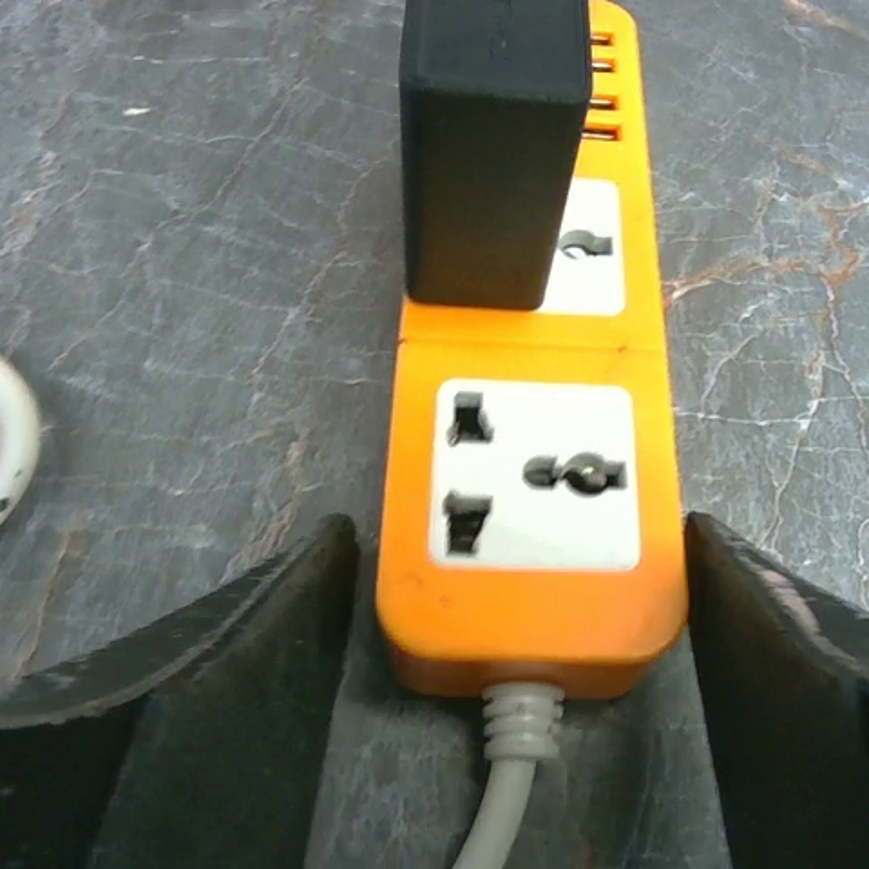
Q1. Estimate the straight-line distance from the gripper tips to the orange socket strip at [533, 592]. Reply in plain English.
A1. Straight-line range from the fingertips to the orange socket strip at [533, 592]: 30 mm.

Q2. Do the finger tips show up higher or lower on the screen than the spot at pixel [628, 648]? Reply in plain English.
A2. In the photo, the finger tips appear higher than the spot at pixel [628, 648].

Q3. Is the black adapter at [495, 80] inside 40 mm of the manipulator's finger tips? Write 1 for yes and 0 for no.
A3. 0

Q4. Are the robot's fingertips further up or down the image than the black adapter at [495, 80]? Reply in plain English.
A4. The robot's fingertips are further down in the image.

